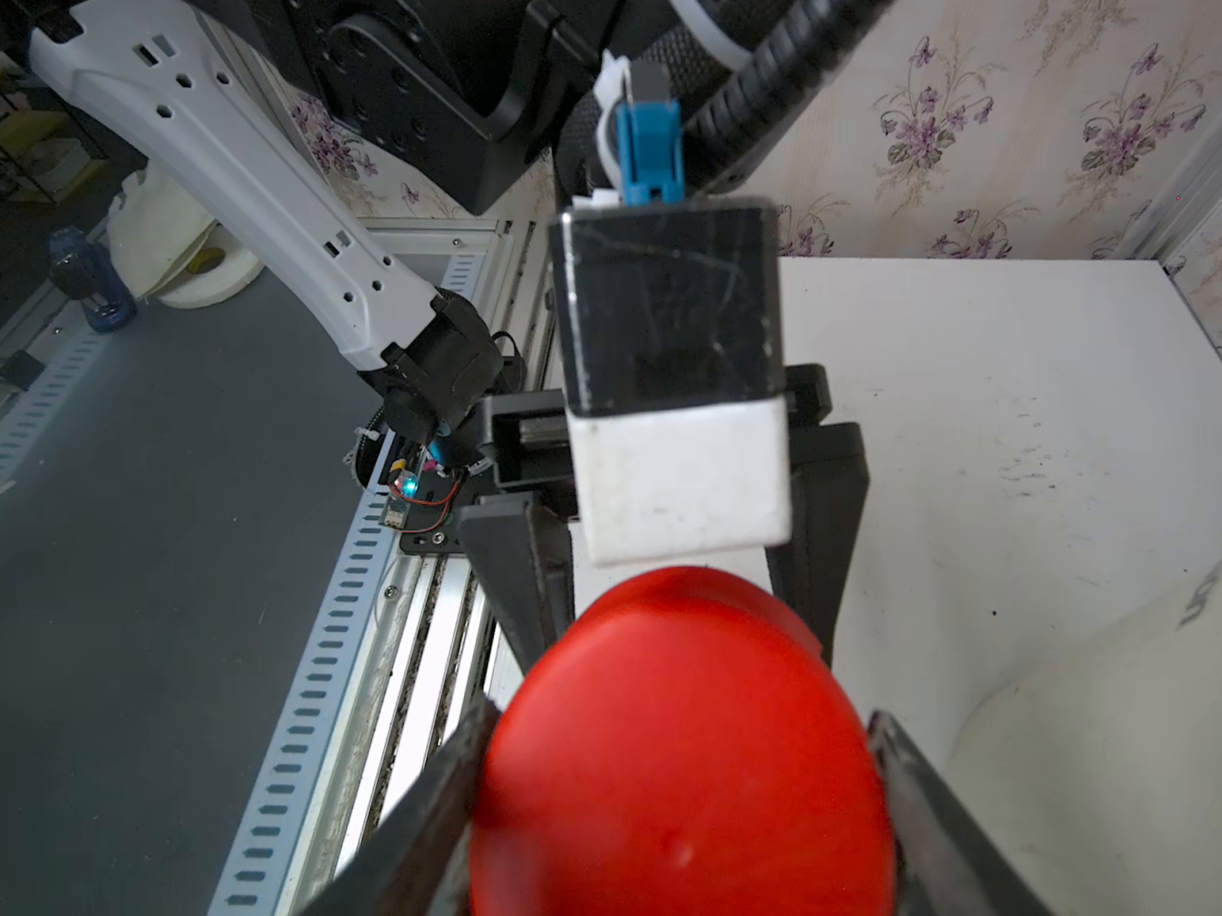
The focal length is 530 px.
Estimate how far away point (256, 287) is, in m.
0.608
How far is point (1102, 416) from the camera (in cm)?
52.7
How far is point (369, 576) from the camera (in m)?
0.436
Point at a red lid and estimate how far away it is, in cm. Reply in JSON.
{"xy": [680, 775], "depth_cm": 7.8}
